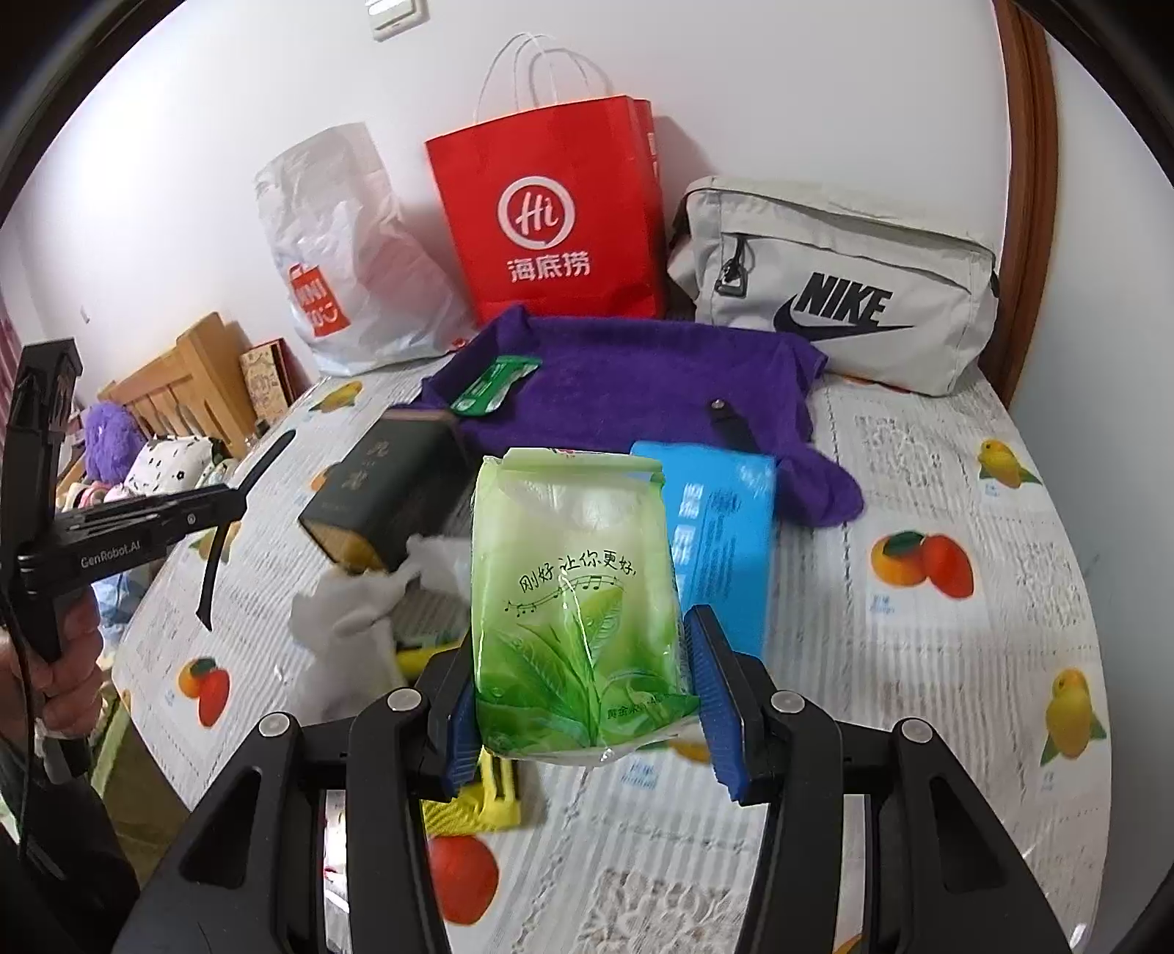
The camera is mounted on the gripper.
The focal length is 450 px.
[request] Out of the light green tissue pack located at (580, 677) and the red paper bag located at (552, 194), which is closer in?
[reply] light green tissue pack
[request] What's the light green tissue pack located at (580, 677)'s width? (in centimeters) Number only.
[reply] 4.8
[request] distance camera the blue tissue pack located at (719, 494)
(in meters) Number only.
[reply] 0.230
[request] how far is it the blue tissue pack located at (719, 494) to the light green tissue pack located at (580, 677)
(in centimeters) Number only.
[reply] 15.8
